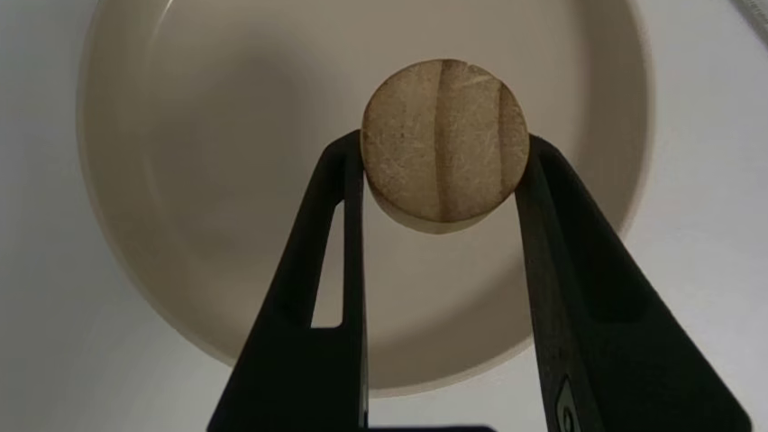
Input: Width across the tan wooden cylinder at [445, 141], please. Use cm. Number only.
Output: 3.1
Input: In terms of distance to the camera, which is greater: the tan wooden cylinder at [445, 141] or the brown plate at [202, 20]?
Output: brown plate
